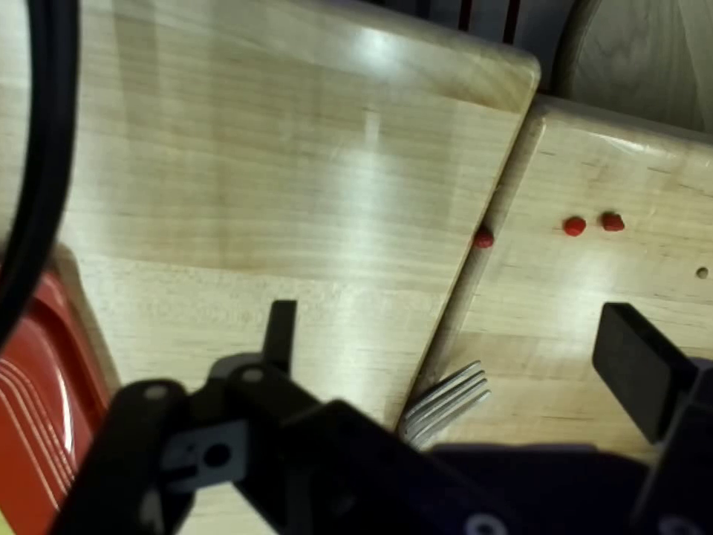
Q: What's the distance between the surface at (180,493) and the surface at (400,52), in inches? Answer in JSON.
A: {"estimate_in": 6}
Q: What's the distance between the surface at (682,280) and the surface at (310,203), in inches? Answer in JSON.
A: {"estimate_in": 8}
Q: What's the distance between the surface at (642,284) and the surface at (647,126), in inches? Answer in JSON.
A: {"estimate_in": 3}
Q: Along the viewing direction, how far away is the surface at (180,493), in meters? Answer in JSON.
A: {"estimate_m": 0.11}
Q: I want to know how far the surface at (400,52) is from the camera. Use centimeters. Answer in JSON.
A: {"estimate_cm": 18}
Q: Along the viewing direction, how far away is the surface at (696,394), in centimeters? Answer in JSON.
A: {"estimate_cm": 11}
